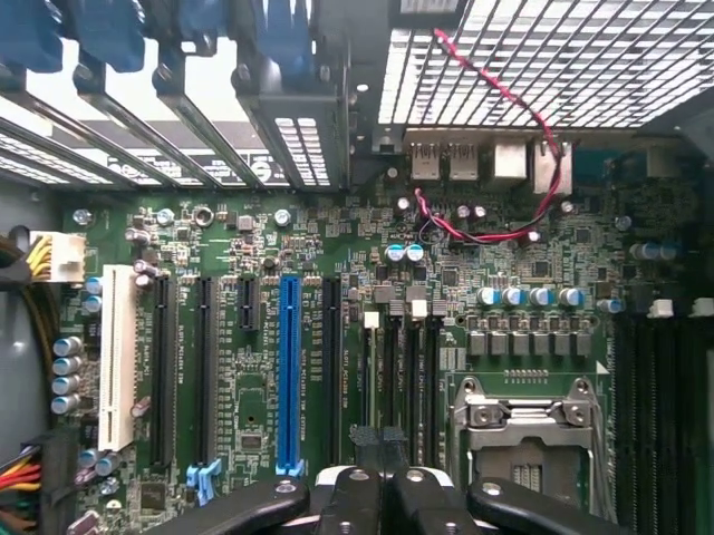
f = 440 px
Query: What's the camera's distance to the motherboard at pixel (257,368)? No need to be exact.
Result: approximately 217 mm
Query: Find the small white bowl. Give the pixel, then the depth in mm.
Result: I can't answer that: there isn't a small white bowl in the photo.
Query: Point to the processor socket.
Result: (526,429)
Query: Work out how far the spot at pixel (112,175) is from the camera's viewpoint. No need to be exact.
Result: approximately 197 mm
